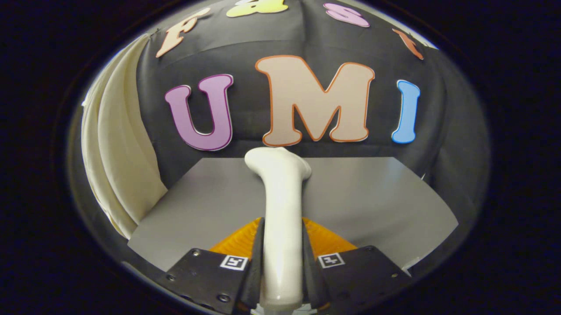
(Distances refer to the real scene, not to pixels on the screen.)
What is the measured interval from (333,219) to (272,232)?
0.280ft

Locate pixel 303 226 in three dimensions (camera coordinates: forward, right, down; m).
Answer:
(0.122, 0.019, 0.068)

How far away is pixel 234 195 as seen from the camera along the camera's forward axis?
199mm

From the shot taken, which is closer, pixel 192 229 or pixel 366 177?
pixel 192 229

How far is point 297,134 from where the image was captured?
42.4 centimetres

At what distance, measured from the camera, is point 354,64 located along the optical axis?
0.29 m

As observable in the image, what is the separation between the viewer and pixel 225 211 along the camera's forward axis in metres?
0.17

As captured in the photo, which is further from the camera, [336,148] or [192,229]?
[336,148]

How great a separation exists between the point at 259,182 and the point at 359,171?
197 millimetres

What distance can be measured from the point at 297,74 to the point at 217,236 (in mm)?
440

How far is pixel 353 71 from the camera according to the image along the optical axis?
30.6cm

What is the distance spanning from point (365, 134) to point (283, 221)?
0.44m

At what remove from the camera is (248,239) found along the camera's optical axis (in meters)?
0.10

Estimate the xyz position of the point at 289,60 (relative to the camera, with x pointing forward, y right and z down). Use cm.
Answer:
(29.9, 1.6, -33.0)

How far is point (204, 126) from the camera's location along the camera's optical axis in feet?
1.38

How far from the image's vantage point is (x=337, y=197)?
193 mm

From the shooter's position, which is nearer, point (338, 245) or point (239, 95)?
point (338, 245)

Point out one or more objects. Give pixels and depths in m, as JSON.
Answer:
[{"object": "grey tabletop", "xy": [372, 201], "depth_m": 0.178}]
